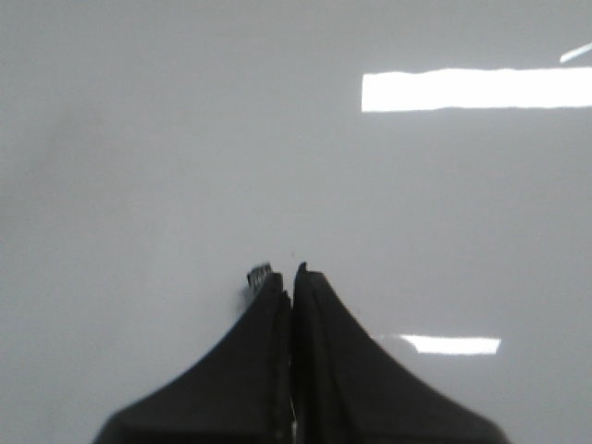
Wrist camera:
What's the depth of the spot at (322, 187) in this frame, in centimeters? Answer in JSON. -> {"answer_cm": 40.0}
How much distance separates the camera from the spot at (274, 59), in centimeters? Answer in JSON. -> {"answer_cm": 44.5}
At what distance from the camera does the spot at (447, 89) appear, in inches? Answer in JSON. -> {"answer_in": 16.8}
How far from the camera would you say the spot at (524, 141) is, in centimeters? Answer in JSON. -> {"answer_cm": 40.7}
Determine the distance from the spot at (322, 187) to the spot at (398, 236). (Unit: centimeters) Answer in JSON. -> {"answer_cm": 7.8}
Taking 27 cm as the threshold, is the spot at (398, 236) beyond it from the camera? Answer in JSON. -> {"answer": true}
